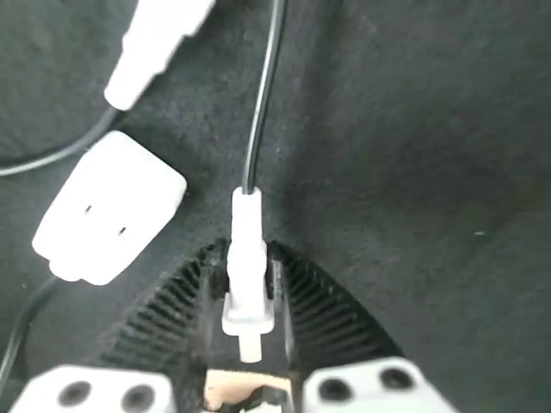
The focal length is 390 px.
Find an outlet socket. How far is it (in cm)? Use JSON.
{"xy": [108, 211], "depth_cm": 11.7}
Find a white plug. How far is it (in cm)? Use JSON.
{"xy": [248, 219], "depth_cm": 11.8}
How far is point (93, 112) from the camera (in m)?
0.120
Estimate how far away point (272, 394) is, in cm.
19.9
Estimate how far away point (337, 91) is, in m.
0.112
